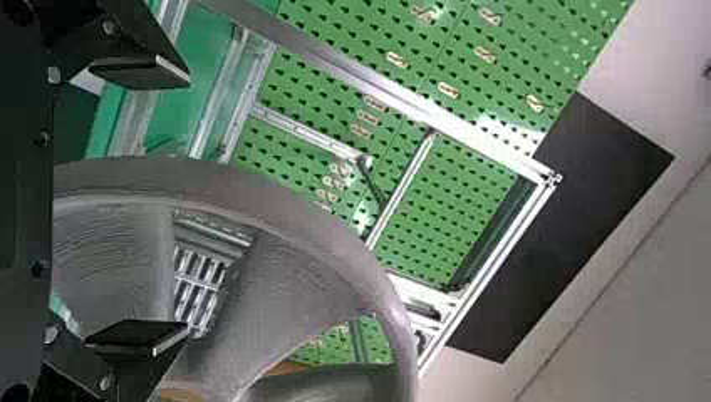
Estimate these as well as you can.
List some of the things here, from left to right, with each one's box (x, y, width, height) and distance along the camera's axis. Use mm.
- aluminum profile frame: [188, 27, 62, 132], 656 mm
- aluminum profile frame: [198, 0, 364, 375], 315 mm
- aluminum profile frame: [218, 40, 59, 124], 1077 mm
- aluminum profile frame: [250, 104, 124, 64], 1111 mm
- green perforated pegboard: [260, 0, 371, 290], 1196 mm
- green perforated pegboard: [290, 325, 66, 40], 1519 mm
- black flat panel: [449, 94, 225, 269], 1464 mm

